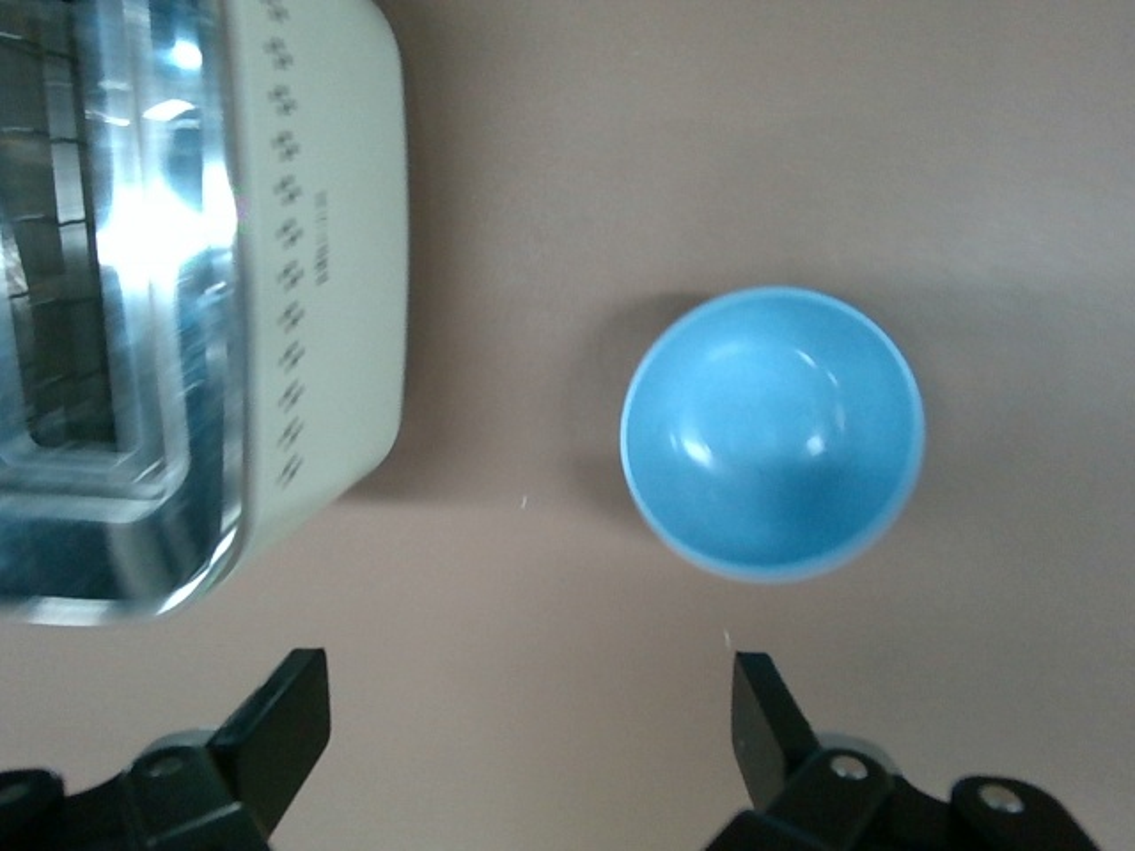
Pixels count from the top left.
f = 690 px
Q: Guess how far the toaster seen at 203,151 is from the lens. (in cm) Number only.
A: 18.9
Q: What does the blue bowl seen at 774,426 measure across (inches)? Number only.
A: 5.4
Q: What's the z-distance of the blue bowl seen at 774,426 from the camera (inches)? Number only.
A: 13.8
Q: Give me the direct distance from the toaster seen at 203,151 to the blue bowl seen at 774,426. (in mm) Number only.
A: 271
